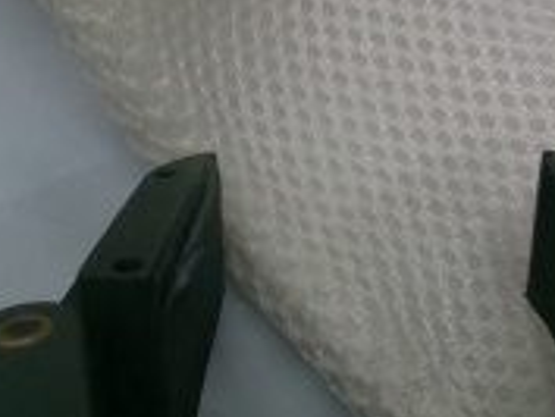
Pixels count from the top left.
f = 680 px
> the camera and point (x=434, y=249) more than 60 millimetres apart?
yes
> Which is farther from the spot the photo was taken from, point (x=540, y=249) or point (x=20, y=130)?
point (x=20, y=130)
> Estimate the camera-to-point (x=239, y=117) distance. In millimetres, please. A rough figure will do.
approximately 114 millimetres
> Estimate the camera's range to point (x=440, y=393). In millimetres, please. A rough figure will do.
approximately 98 millimetres
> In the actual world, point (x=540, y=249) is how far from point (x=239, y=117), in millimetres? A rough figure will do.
approximately 52 millimetres
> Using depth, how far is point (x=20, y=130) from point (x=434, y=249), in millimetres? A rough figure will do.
approximately 86 millimetres
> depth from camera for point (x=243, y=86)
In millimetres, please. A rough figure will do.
approximately 116 millimetres
